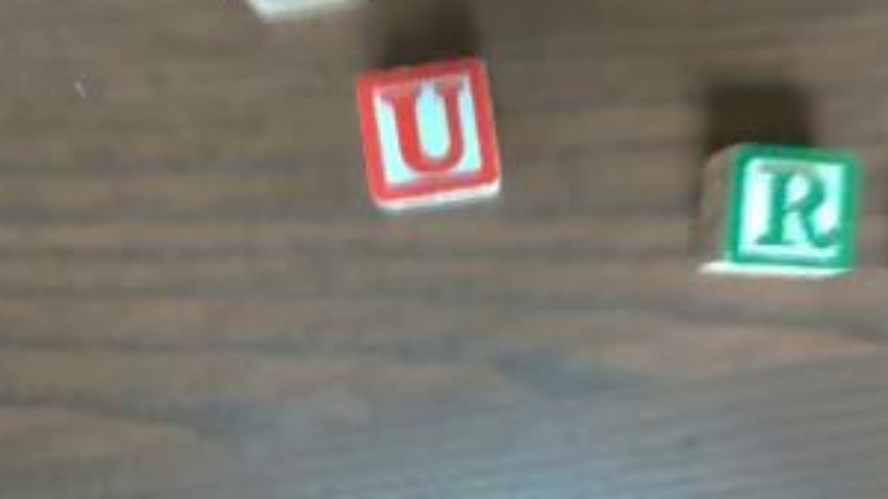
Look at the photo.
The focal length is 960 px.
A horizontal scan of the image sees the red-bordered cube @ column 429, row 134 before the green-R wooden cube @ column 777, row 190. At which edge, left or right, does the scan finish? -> right
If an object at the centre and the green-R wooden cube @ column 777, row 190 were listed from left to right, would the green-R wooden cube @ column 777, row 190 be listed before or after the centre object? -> after
